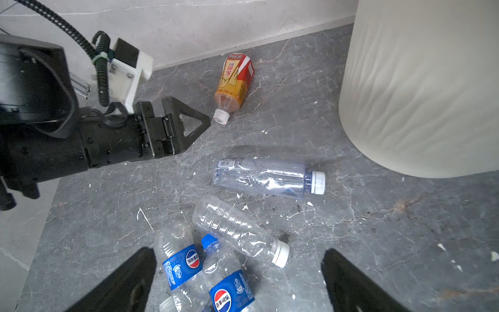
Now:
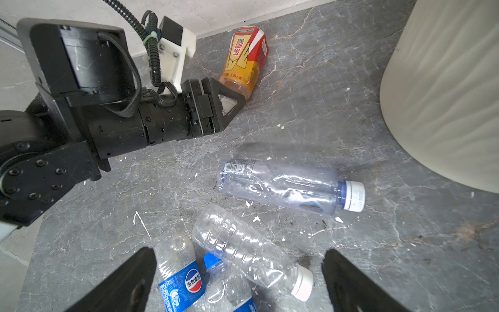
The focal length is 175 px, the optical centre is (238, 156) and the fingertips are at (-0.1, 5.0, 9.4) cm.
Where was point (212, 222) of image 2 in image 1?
[209, 210]
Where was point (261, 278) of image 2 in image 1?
[248, 249]
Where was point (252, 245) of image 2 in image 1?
[242, 227]
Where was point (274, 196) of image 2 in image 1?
[258, 185]
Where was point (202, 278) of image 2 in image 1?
[200, 257]
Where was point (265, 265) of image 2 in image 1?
[251, 238]
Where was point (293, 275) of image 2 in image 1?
[273, 247]
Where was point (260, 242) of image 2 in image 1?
[248, 225]
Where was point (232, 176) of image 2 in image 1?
[225, 171]
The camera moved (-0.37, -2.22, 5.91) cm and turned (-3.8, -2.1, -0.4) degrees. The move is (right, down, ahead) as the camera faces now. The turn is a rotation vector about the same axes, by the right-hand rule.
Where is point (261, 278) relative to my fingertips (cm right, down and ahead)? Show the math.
In image 1: (248, 249)
Lens distortion: small
Corrected for the turn = (248, 249) rotated by (3.8, 2.1, 0.4) degrees = (253, 235)
Shift in y = 235 - 278 = -43 px
Pixels from centre = 235 - 156 = 79 px
Depth = (focal length * move down - pixels from centre * move ahead) / shift = (175 * (-2.22) - 79 * 5.91) / (-43) = (-388.5 - 466.89) / (-43) = -855.39 / (-43) = 19.9 cm
Right of the camera ≈ 2.6 cm
Down from the camera ≈ 13.1 cm
Offset = (right, down, depth) - fingertips = (2.6, 13.1, 19.9) - (-0.1, 5.0, 9.4) = (2.7, 8.1, 10.5) cm
Would closing now pinch that exact spot? no
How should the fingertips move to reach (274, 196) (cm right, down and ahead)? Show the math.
In image 1: (258, 185)
Lens distortion: small
Corrected for the turn = (258, 185) rotated by (3.8, 2.1, 0.4) degrees = (264, 173)
Shift in y = 173 - 196 = -23 px
Pixels from centre = 173 - 156 = 17 px
Depth = (focal length * move down - pixels from centre * move ahead) / shift = (175 * (-2.22) - 17 * 5.91) / (-23) = (-388.5 - 100.47) / (-23) = -488.97 / (-23) = 21.3 cm
Right of the camera ≈ 4.3 cm
Down from the camera ≈ 4.6 cm
Offset = (right, down, depth) - fingertips = (4.3, 4.6, 21.3) - (-0.1, 5.0, 9.4) = (4.4, -0.4, 11.9) cm
Would closing now pinch that exact spot? no
